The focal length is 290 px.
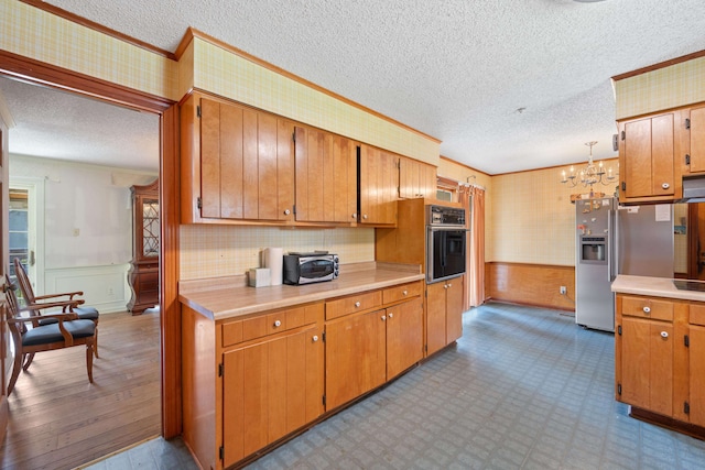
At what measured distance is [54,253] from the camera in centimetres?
444

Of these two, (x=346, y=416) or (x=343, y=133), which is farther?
(x=343, y=133)

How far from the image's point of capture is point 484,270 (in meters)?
5.61

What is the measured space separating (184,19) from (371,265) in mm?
2580

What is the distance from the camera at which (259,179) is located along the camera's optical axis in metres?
2.09

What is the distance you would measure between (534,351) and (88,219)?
6672 millimetres

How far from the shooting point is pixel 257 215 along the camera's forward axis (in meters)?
2.08

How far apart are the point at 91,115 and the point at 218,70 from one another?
6.30 feet

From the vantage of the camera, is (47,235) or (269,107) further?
(47,235)

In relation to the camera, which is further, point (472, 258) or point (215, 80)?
point (472, 258)

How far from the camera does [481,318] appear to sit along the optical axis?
4.70 m

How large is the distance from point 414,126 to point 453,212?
1.08 meters

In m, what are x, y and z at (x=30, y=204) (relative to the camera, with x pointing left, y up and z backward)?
(4.68, 0.45, -4.28)

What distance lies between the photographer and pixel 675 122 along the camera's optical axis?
2.21 m

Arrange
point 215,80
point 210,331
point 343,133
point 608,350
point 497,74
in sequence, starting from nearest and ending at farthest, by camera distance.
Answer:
1. point 210,331
2. point 215,80
3. point 497,74
4. point 343,133
5. point 608,350

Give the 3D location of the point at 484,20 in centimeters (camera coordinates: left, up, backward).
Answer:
(-77, 125, -171)

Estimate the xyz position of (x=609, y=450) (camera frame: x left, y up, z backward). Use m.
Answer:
(-1.59, -1.34, -1.82)

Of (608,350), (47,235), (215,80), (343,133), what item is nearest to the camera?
(215,80)

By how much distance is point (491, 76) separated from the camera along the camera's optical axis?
231cm

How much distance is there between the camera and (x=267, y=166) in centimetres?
213

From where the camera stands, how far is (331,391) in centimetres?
210

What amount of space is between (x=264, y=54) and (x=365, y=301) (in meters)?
1.93

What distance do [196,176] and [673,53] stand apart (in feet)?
11.0
